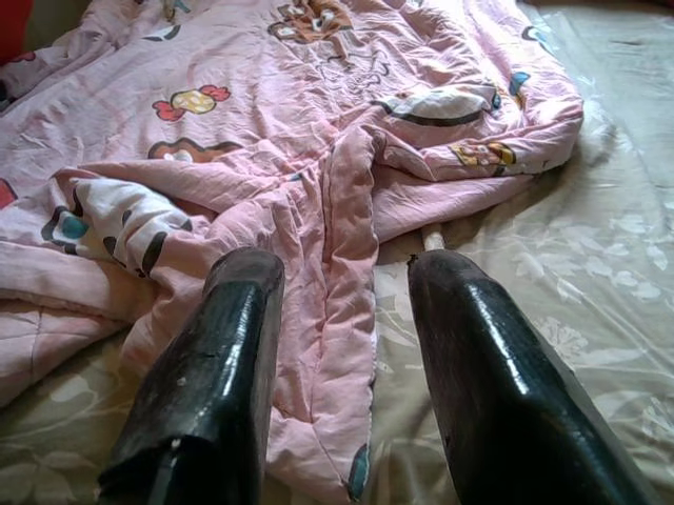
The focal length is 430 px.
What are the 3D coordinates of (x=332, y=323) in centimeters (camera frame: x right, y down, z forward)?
(-0.2, 6.8, 38.2)

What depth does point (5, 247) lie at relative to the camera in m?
0.377

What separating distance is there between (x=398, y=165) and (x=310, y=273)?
0.174 meters

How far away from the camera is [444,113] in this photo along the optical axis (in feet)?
1.770

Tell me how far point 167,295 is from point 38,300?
0.458 ft

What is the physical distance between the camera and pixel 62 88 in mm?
569

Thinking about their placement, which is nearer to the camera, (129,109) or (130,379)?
(130,379)

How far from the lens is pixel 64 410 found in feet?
1.133

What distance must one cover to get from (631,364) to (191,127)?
0.581 m

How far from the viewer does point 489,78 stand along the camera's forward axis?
2.145ft

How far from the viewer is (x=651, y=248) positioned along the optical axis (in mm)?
470

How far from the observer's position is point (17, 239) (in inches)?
15.42

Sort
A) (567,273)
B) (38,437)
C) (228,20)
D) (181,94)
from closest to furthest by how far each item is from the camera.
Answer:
(38,437) → (567,273) → (181,94) → (228,20)

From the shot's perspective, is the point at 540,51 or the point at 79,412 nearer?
the point at 79,412

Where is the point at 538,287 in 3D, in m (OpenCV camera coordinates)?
(0.211, 0.041, 0.431)

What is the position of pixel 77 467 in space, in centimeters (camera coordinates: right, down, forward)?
(-20.6, 17.6, 33.8)

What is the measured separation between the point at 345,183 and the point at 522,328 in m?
0.365

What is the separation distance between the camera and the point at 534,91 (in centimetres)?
63.8

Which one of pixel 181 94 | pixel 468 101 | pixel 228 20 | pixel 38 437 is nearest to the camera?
pixel 38 437

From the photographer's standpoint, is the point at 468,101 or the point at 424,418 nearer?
the point at 424,418

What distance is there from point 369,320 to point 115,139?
0.419 m

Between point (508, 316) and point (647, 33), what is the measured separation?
108.6cm

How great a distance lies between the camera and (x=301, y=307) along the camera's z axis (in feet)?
1.273
